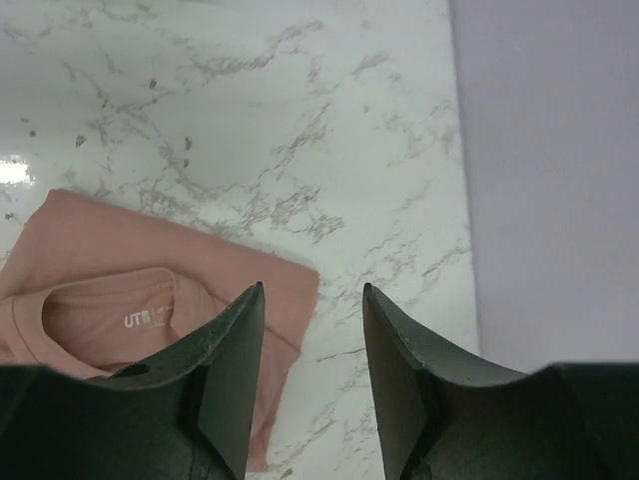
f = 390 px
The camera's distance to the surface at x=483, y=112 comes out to 21.5 inches.
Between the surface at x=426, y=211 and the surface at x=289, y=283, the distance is 9.2 inches.
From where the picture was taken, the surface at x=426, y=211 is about 21.0 inches away.
